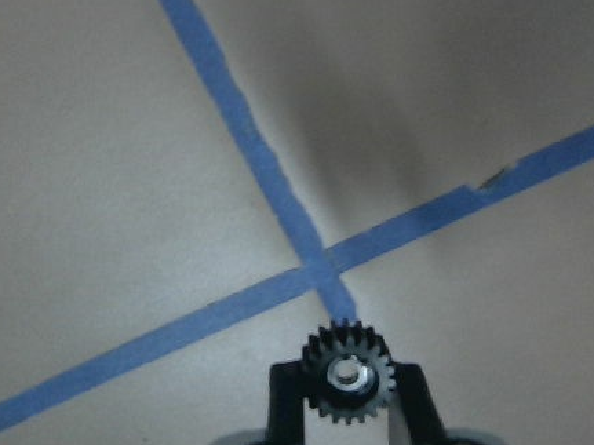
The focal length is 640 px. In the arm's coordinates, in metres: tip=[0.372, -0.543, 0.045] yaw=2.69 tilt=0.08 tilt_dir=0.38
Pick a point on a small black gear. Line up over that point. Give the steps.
Small black gear: at (345, 360)
Where the gripper would land: (343, 322)
Offset right in the picture ≈ 0.000 m
Offset up in the picture ≈ 0.018 m (as if seen from straight overhead; perspective puts the point's pixel below the landing spot)
Picture right, in the arm's axes = (cos(yaw), sin(yaw)) = (cos(2.69), sin(2.69)) = (-0.900, 0.436)
Picture up, in the arm's axes = (-sin(yaw), cos(yaw)) = (-0.436, -0.900)
Move = offset right × picture right + offset up × picture up = 0.000 × (-0.900, 0.436) + 0.018 × (-0.436, -0.900) = (-0.008, -0.016) m
Target = tip + move = (0.372, -0.543) + (-0.008, -0.016) = (0.364, -0.559) m
Length of the move = √((-0.008)² + (-0.016)²) = 0.018 m
Already lined up (within 0.02 m)? 0.018 < 0.02, so yes
